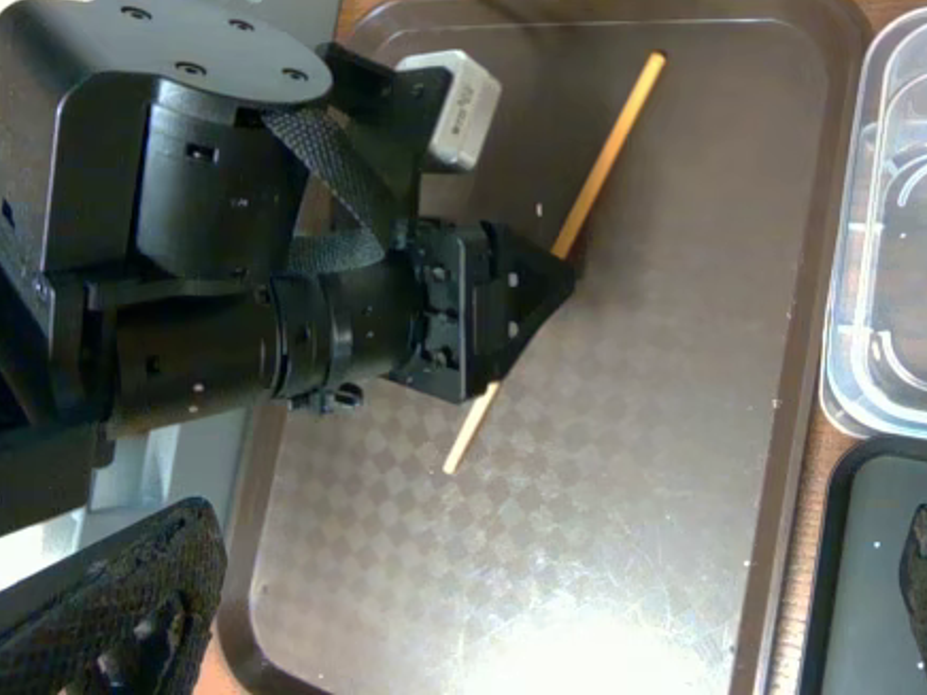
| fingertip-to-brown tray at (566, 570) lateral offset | 5 mm right |
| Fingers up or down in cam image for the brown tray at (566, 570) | down |
